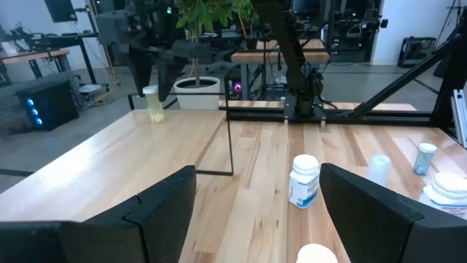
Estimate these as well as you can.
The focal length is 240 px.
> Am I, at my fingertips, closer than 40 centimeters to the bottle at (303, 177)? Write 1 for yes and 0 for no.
1
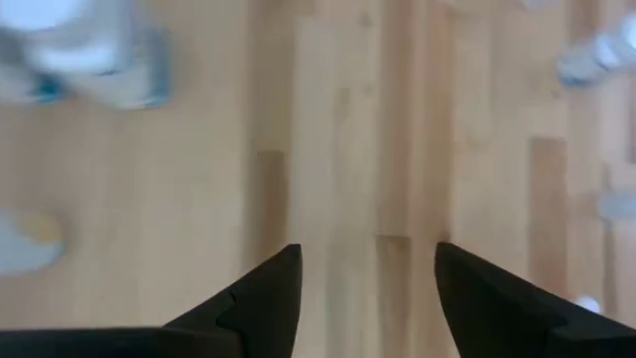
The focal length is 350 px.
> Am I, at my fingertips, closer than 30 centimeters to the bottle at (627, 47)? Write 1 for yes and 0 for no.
0
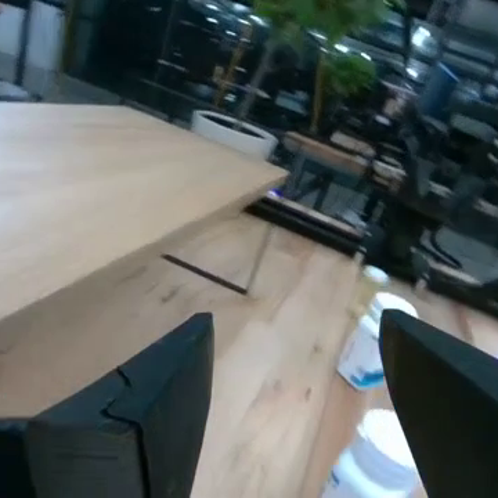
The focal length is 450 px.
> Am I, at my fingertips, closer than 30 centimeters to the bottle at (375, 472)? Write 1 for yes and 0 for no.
1
